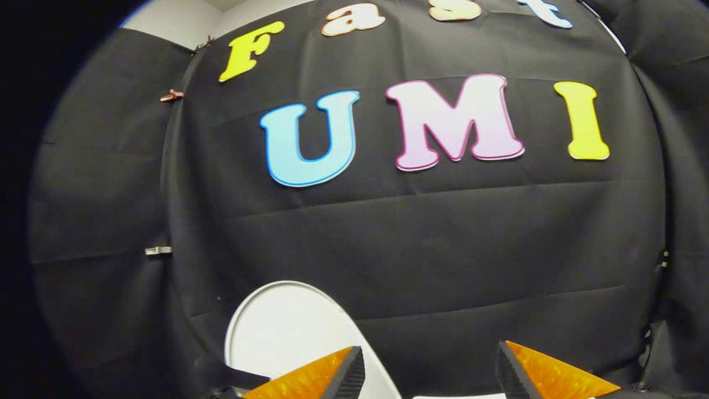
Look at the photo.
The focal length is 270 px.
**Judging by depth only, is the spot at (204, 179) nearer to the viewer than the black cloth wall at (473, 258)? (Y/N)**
N

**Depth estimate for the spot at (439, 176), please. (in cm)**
around 71.3 cm

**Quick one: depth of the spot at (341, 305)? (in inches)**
around 29.5 in

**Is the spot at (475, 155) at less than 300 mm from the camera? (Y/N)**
N

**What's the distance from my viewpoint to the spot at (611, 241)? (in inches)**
around 21.3 in

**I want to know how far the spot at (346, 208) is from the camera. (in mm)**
around 769 mm

